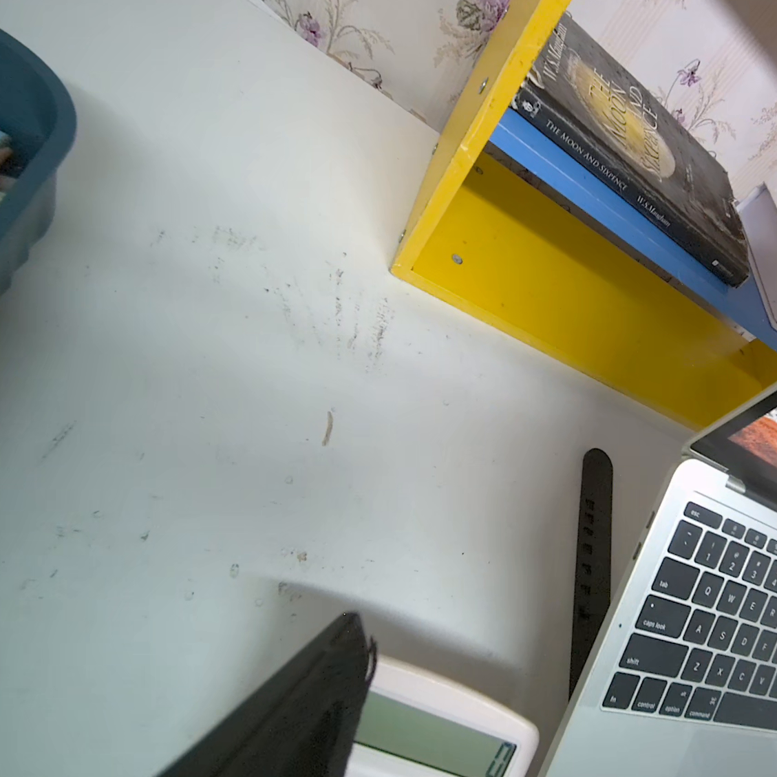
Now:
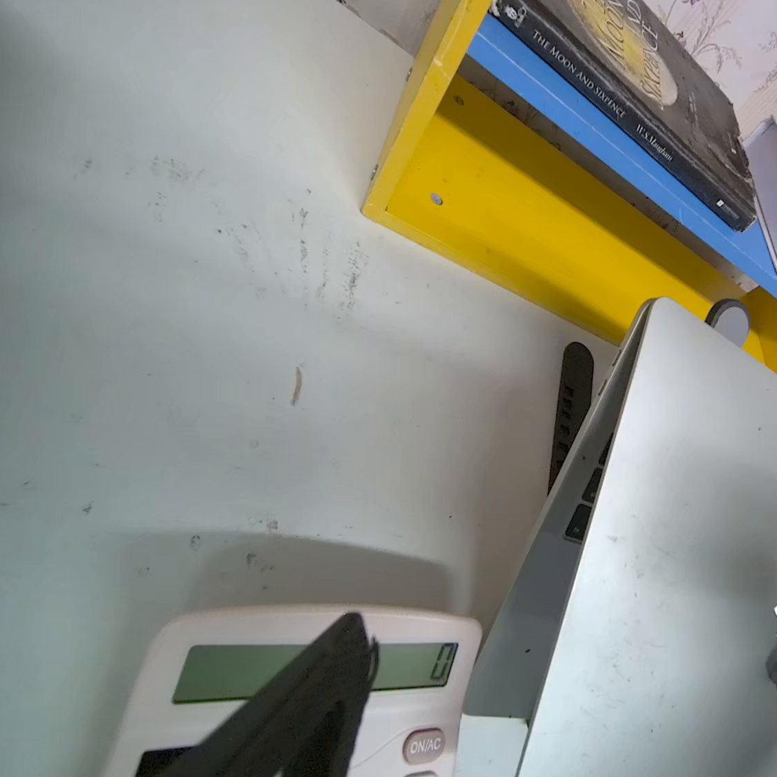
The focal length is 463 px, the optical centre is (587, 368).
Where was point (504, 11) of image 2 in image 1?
[521, 105]
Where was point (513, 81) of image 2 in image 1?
[529, 162]
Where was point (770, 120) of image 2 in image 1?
[762, 186]
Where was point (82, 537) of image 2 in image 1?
[139, 562]
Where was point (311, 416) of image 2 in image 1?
[340, 456]
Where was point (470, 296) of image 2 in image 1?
[485, 347]
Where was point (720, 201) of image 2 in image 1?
[716, 261]
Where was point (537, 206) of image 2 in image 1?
[548, 264]
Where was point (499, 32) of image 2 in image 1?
[517, 122]
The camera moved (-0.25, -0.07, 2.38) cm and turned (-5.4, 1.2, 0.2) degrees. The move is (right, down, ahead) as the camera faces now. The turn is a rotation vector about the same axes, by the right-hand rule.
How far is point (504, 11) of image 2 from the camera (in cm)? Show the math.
Same point in image 1: (521, 105)
Lens distortion: small, but non-square pixels can throw off triangulation
Depth ≈ 23.9 cm
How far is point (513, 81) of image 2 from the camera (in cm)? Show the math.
Same point in image 1: (529, 162)
Lens distortion: small, but non-square pixels can throw off triangulation
Depth ≈ 25.0 cm
